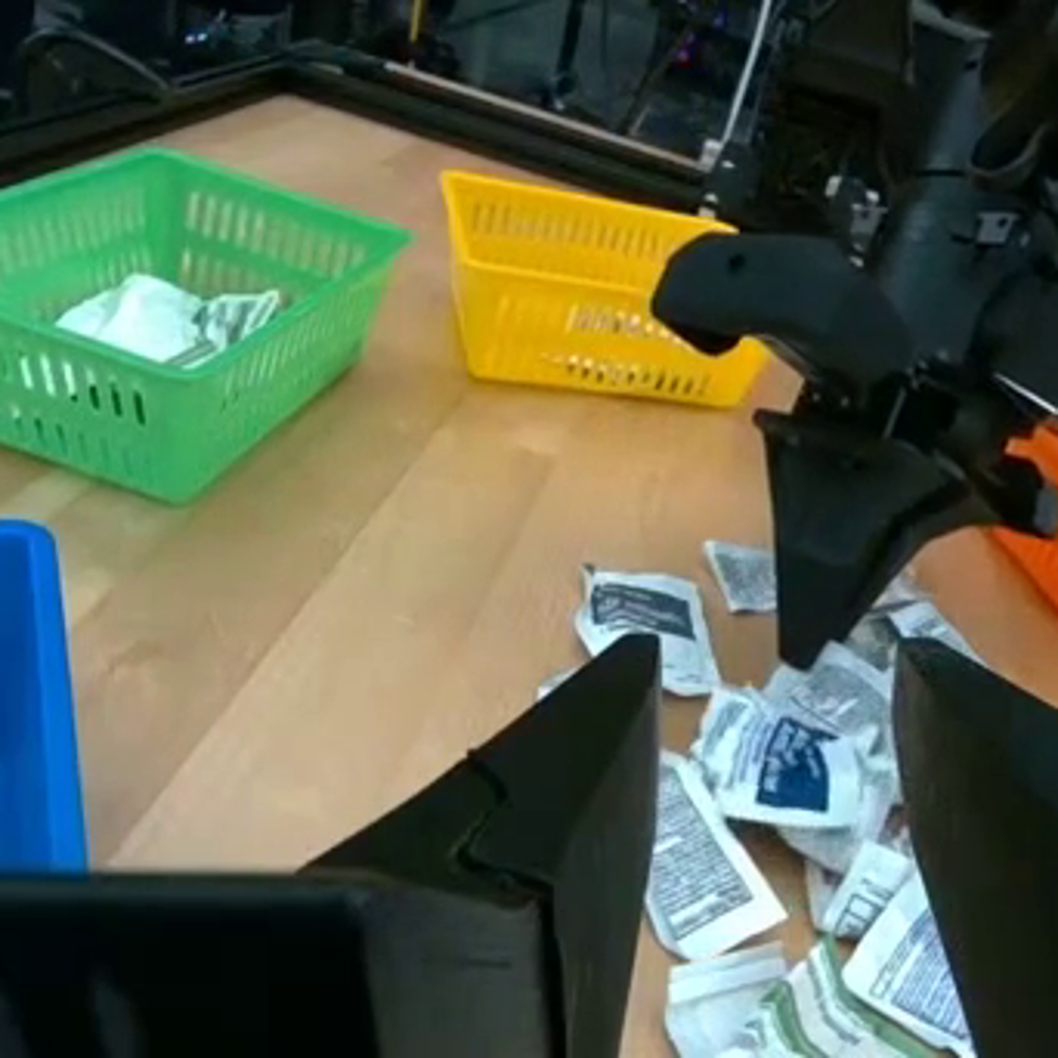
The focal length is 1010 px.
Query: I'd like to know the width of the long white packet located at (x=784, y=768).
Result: 0.048 m
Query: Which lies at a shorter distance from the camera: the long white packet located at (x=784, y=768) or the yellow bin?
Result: The long white packet
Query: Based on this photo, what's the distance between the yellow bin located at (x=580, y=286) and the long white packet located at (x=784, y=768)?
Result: 0.215 m
